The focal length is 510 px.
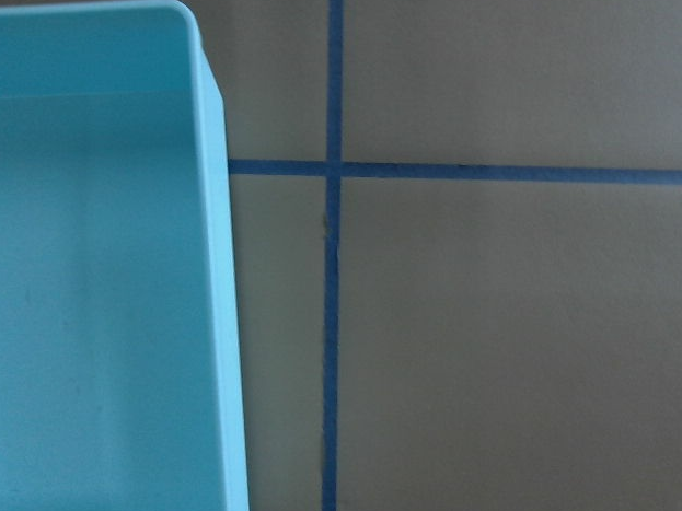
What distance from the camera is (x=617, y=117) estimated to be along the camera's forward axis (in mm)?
351

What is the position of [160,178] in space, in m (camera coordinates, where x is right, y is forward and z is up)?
(-0.122, 0.342, 0.052)

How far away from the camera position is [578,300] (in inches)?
13.94

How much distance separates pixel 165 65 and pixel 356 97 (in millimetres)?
124

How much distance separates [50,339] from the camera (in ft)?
1.13

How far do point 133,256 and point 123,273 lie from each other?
0.51 inches

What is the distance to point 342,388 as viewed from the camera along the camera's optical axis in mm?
352

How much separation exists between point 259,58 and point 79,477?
1.024ft

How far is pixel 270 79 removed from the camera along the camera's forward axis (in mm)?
345

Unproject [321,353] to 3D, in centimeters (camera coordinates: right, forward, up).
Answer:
(-1.4, 35.1, -6.8)

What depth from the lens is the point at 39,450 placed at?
1.131ft

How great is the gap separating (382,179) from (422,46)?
0.10m

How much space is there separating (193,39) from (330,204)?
0.14 metres

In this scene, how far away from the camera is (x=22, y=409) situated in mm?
344

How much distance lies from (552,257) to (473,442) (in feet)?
0.46

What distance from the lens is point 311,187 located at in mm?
348

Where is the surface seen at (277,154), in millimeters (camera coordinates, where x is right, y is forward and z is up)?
(-44, 347, 69)

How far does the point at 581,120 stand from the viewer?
351mm
